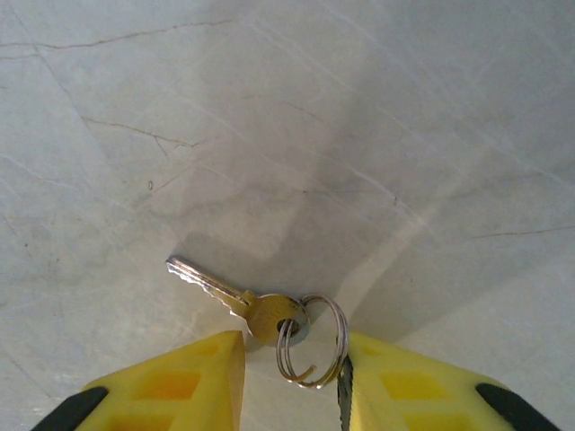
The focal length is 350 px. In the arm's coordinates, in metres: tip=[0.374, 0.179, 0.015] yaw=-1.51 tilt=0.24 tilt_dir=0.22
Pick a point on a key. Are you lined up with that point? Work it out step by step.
Key: at (266, 312)
Where the gripper would land: (288, 349)
Error right in the image ≈ -0.005 m
Error up in the image ≈ 0.012 m
Image right, in the arm's axes = (cos(yaw), sin(yaw)) = (cos(-1.51), sin(-1.51)) = (0.061, -0.998)
Image up, in the arm's axes = (-sin(yaw), cos(yaw)) = (0.998, 0.061)
Move = error right × image right + error up × image up = -0.005 × (0.061, -0.998) + 0.012 × (0.998, 0.061) = (0.012, 0.006) m
New position = tip + move = (0.374, 0.179) + (0.012, 0.006) = (0.386, 0.185) m
Length of the move = √(0.012² + 0.006²) = 0.013 m
Lined up (within 0.02 m)? 0.013 < 0.02, so yes
